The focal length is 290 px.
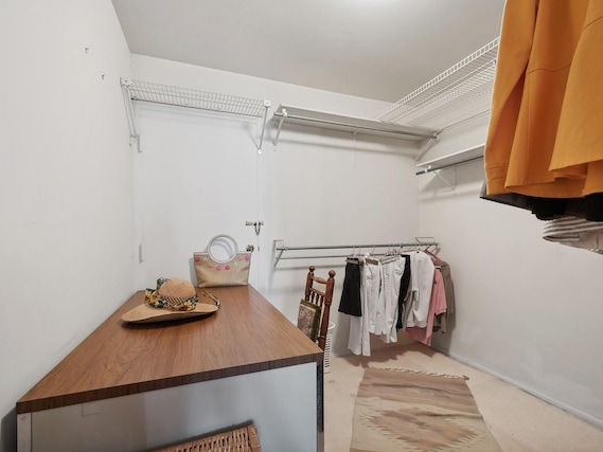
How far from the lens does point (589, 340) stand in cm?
173

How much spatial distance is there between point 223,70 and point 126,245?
5.11 ft

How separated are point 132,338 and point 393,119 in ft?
8.55

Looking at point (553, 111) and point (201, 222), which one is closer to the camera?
point (553, 111)

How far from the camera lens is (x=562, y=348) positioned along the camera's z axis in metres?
1.86

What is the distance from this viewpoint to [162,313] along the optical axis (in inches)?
51.0

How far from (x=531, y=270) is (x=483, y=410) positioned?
3.38 feet

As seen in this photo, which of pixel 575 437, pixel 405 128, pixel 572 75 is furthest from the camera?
pixel 405 128

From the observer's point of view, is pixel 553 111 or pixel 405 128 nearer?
pixel 553 111

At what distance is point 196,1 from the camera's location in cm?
168

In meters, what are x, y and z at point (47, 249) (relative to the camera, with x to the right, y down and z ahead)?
(-0.77, 0.07, 0.92)

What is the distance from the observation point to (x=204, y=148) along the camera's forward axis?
2.33 m

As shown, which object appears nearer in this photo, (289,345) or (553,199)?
(553,199)

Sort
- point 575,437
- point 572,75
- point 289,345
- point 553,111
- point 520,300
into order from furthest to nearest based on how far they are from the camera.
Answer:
point 520,300 → point 575,437 → point 289,345 → point 553,111 → point 572,75

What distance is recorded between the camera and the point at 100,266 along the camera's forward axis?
1.38 m

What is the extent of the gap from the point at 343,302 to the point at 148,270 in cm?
153

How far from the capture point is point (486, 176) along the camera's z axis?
0.70 m

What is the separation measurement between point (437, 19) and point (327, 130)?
3.95ft

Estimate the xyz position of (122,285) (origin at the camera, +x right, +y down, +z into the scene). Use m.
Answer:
(-1.04, 0.35, 1.76)

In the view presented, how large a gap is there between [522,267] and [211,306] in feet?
7.24

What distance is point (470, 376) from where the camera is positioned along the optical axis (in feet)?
7.50

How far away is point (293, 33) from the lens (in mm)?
1923

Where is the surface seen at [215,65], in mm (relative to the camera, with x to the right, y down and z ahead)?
(-672, -1273, 2337)
